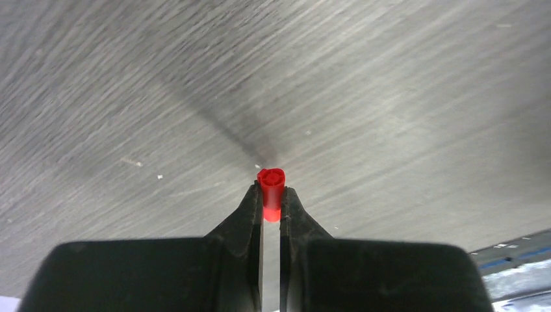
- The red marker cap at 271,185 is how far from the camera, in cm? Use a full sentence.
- From where the picture was taken, the red marker cap at 271,185 is about 12.9 cm away.
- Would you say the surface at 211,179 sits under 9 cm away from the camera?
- no
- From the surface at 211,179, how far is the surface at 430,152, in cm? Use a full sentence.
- The distance from the surface at 211,179 to the surface at 430,152 is 13.5 cm.
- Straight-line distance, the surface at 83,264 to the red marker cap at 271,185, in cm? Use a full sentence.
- The direct distance between the surface at 83,264 and the red marker cap at 271,185 works out to 9.9 cm.
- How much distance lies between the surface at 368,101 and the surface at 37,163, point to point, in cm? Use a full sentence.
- The estimated distance from the surface at 37,163 to the surface at 368,101 is 16.9 cm.
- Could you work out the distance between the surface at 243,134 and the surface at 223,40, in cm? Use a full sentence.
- A straight line from the surface at 243,134 to the surface at 223,40 would be 5.0 cm long.
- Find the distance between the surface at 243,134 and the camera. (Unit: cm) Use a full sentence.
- The camera's distance to the surface at 243,134 comes out to 14.4 cm.
